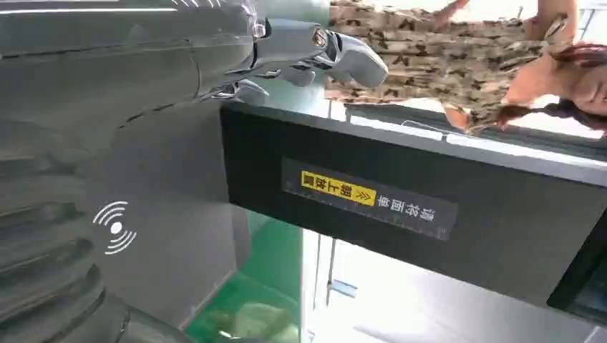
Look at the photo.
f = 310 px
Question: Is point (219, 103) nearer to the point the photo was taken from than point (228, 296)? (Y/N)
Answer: Y

